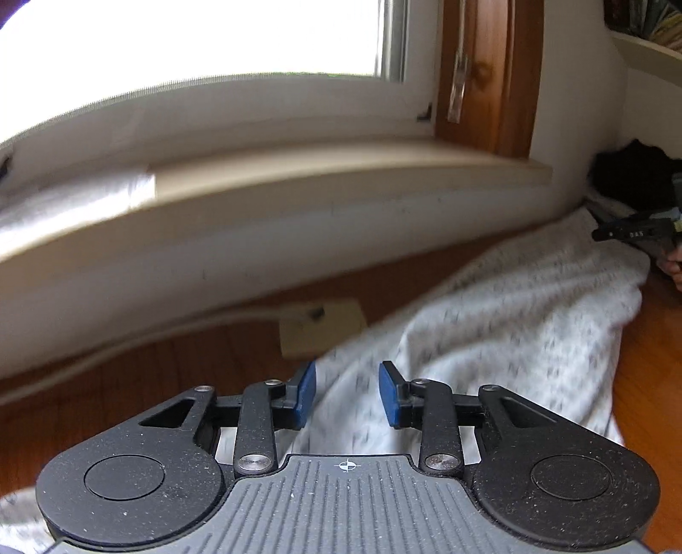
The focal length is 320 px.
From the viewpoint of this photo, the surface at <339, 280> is 11.1 inches away.
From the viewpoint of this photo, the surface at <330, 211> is 9.8 inches away.
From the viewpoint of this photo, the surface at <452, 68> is 11.9 inches away.
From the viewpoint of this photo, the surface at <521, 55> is 9.8 inches away.
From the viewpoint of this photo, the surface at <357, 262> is 11.6 inches away.
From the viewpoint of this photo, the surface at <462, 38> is 10.6 inches away.
